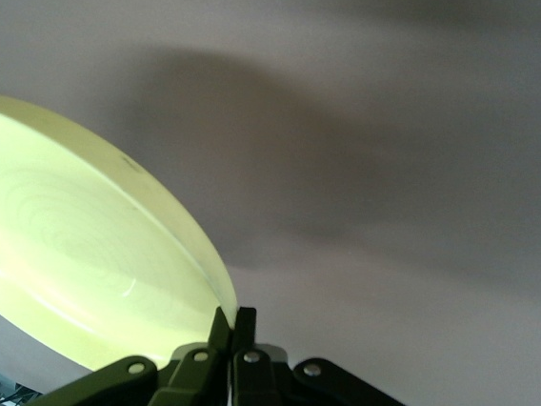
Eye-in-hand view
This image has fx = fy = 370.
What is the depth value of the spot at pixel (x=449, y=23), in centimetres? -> around 18.1 centimetres
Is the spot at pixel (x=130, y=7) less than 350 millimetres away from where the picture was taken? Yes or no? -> yes
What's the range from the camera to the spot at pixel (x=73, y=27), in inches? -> around 9.7 inches
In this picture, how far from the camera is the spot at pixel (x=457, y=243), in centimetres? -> around 25.4 centimetres
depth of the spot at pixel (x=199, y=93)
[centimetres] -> around 24.8 centimetres
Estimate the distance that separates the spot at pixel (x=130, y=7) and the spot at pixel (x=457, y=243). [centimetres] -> around 26.5 centimetres
